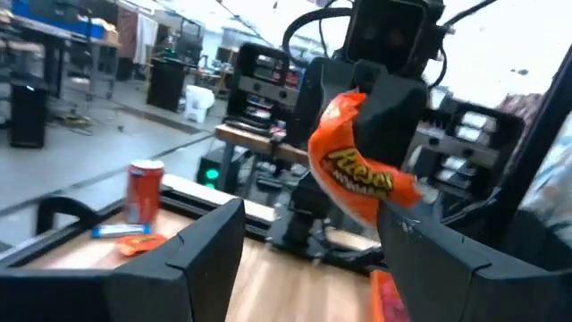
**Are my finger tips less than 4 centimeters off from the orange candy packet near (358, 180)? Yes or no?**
yes

